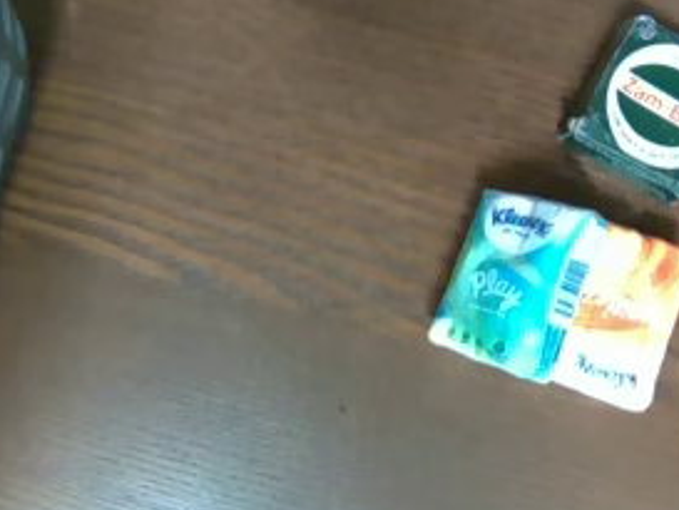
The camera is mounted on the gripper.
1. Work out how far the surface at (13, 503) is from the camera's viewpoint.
~368 millimetres.
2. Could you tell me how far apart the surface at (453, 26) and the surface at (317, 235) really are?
~120 millimetres.
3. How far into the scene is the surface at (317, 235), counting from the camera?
~384 millimetres.
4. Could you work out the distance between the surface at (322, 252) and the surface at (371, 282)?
~27 millimetres.
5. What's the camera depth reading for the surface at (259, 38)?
~388 millimetres.
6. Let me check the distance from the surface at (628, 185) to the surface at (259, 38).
~188 millimetres.
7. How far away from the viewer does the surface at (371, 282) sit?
~384 millimetres.
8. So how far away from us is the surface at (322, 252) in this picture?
~383 millimetres.
